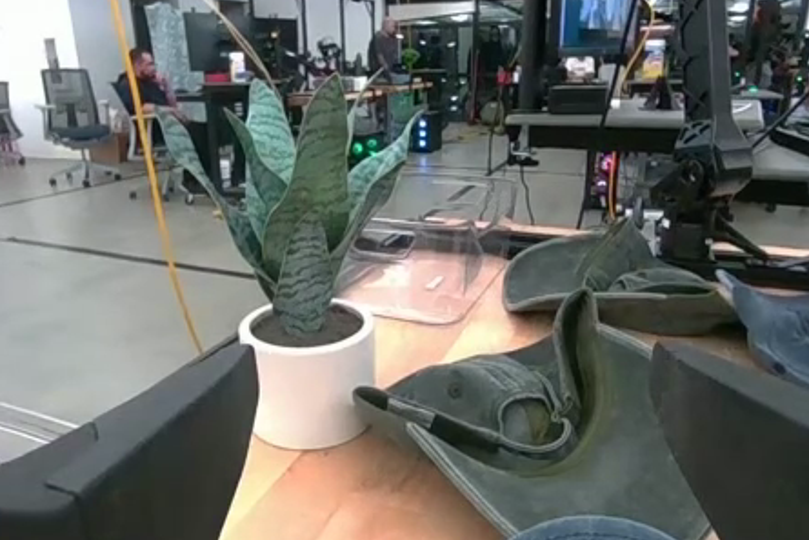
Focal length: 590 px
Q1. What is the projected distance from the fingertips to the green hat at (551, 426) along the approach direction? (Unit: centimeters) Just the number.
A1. 22.7

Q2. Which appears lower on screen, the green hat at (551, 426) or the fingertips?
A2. the green hat at (551, 426)

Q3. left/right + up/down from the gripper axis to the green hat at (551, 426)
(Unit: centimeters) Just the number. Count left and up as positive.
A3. -9.3, -17.8

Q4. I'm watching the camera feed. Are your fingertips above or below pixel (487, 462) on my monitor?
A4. above

